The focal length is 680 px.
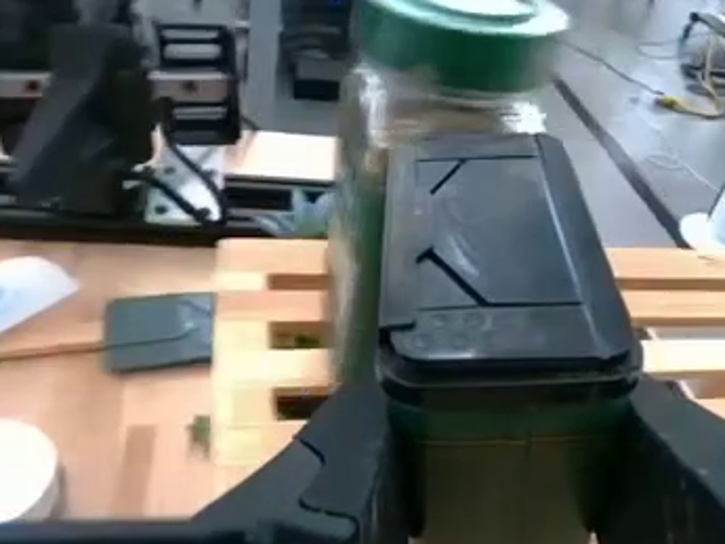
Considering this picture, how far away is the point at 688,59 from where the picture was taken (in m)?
3.39

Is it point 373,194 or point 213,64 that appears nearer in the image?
point 373,194

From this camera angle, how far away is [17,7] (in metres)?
0.28

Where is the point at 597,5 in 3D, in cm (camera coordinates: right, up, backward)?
(144.8, 163.7, -406.0)

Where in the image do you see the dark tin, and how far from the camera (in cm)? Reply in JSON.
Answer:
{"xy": [496, 349], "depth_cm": 8.0}

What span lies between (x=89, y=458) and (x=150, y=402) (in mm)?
45

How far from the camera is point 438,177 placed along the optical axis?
0.354 feet

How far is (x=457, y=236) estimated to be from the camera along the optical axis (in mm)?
97

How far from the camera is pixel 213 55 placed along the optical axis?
303 mm

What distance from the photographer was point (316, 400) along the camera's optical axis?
0.611 feet

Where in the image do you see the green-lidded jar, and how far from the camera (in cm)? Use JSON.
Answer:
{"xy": [440, 40], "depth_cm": 13.0}

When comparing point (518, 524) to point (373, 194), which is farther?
point (373, 194)

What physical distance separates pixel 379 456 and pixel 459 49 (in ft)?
0.29

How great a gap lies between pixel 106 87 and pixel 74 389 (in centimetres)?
19.1

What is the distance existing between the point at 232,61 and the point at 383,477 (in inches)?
10.41

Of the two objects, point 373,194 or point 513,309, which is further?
point 373,194

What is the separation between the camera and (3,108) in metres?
0.30

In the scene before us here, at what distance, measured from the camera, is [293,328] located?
0.21m

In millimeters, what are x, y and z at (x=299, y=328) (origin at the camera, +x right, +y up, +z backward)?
(-19, -17, -212)
